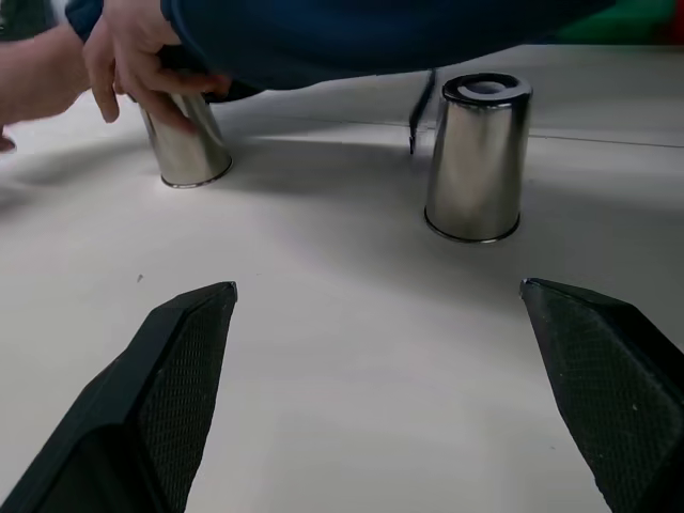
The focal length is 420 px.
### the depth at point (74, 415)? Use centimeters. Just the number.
5.9

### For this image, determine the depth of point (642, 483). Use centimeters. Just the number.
6.3

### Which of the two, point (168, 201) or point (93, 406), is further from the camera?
point (168, 201)

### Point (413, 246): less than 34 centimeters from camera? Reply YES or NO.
YES.

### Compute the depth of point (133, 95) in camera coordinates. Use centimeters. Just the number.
28.0

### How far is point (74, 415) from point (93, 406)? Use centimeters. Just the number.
0.3

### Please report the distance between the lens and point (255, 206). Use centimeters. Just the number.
29.2

